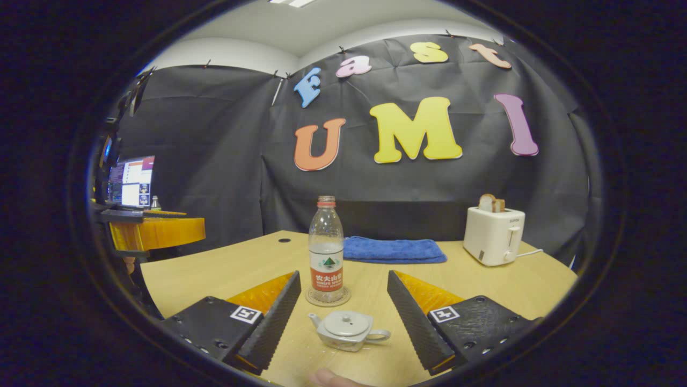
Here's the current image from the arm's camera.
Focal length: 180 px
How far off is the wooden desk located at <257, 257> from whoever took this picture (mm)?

Estimated at 516 millimeters.

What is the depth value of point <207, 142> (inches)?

I'd estimate 31.9 inches.

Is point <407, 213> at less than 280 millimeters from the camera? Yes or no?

No.

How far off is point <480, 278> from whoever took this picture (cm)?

Somewhere near 27.4 centimeters.

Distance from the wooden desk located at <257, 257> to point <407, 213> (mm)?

My estimate is 579 millimeters.

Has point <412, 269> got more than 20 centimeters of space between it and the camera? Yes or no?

Yes.

